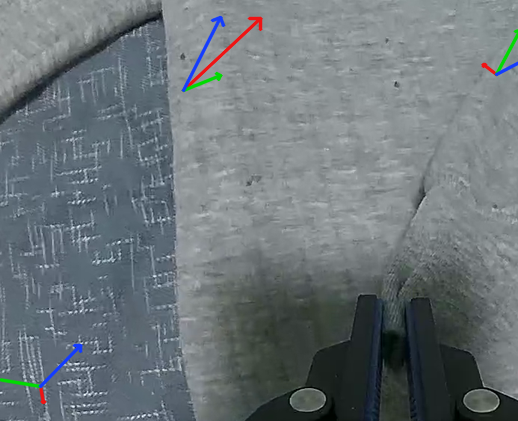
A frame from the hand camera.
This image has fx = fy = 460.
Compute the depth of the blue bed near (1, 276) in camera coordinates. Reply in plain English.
Close to 17.2cm.
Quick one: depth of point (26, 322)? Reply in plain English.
Around 16.7cm.
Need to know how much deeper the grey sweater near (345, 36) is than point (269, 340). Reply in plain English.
Something like 2.9cm.
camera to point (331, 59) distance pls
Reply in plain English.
Roughly 18.5cm from the viewpoint.
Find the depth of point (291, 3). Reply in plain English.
Approximately 18.9cm.
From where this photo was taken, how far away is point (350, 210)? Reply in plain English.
I'd estimate 17.0cm.
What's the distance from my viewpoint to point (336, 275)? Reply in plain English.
Roughly 16.4cm.
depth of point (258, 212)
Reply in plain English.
16.8cm, roughly.
